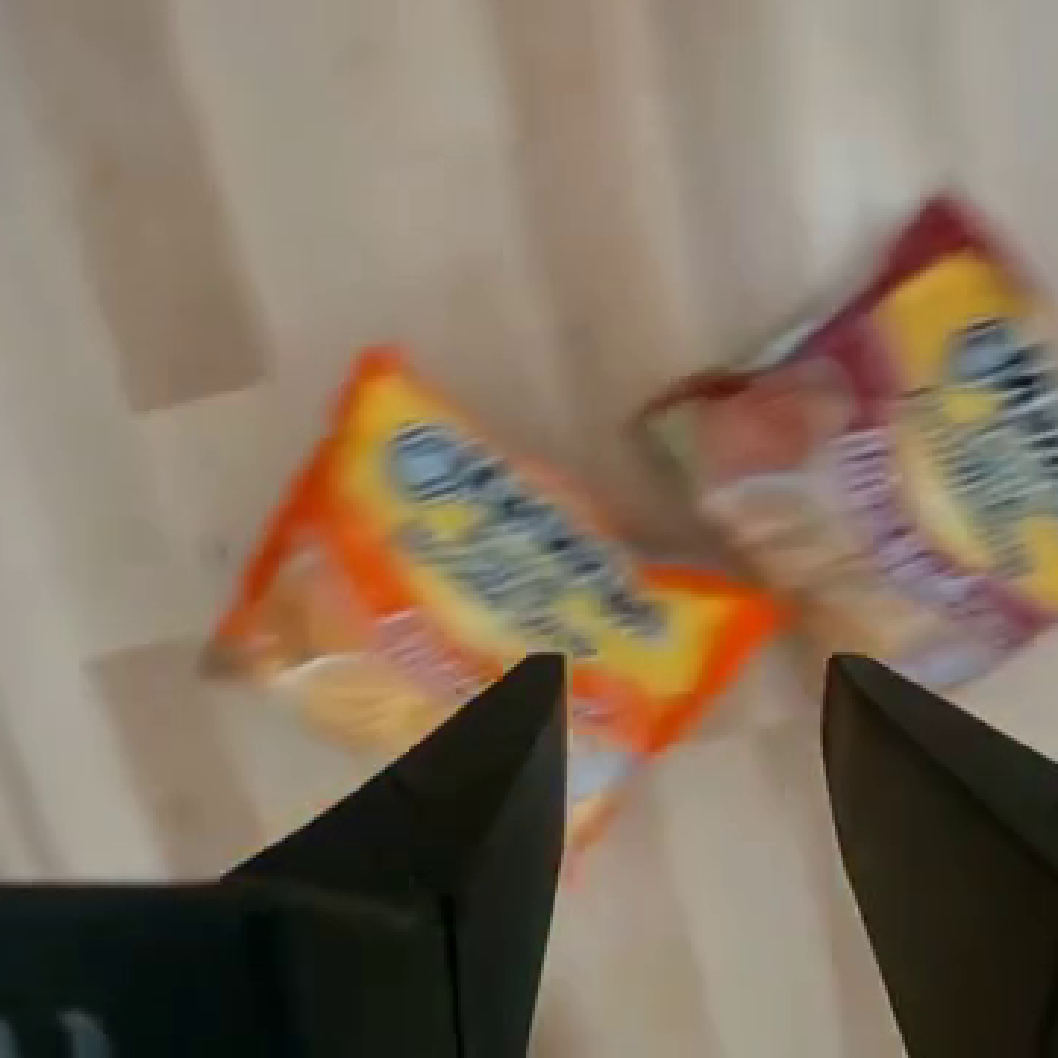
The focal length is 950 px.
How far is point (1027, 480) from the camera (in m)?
0.250
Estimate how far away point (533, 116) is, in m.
0.272
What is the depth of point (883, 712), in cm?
8.6
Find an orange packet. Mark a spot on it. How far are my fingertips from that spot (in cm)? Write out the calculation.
Where the fingertips would meet: at (699, 694), depth ≈ 10.9 cm
Orange packet: at (465, 589), depth ≈ 26.3 cm
Ahead = object depth - fingertip depth = 26.3 - 10.9 = 15.4 cm
Right of the fingertips ≈ -5.0 cm
Down from the fingertips ≈ -0.3 cm
Straight-line distance = √(ahead² + right² + down²) = √(15.4² + (-5.0)² + (-0.3)²) = 16.2 cm
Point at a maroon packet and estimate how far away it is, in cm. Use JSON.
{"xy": [950, 498], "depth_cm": 25.3}
